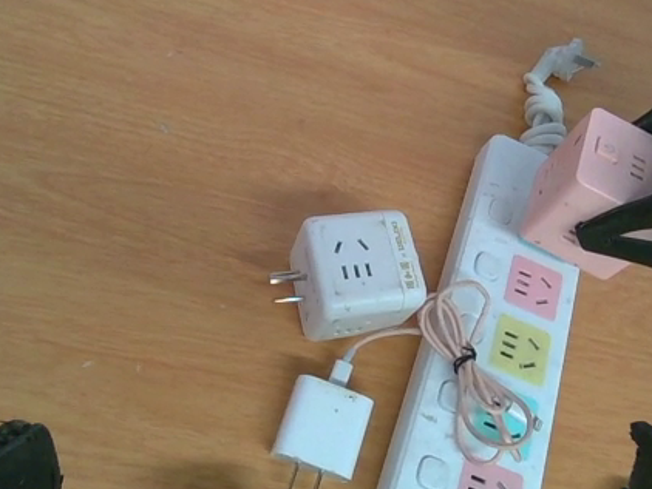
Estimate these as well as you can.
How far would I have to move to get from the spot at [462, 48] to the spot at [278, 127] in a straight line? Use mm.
~174 mm
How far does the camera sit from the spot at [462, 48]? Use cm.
~47.5 cm
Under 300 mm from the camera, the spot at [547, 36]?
No
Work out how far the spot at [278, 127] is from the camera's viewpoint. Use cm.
~40.5 cm
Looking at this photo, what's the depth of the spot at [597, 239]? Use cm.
~30.5 cm
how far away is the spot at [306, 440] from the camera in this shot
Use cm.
~29.9 cm
